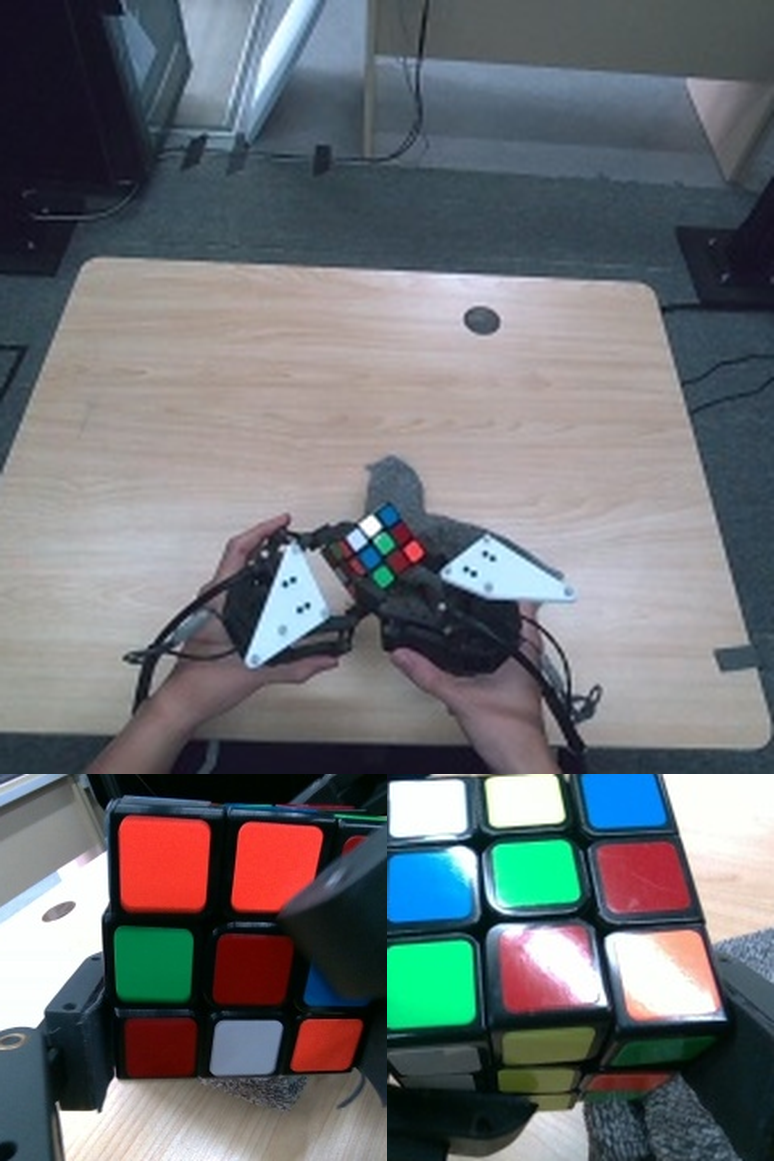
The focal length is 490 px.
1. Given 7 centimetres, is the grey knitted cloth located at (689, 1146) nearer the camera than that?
No
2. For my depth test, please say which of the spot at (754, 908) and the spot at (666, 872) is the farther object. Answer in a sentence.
Between the spot at (754, 908) and the spot at (666, 872), the object deeper in the scene is the spot at (754, 908).
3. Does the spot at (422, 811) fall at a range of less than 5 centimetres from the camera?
No
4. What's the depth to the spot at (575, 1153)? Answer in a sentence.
Along the camera's viewing axis, the spot at (575, 1153) is 21.2 centimetres out.
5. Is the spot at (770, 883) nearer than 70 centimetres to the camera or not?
Yes
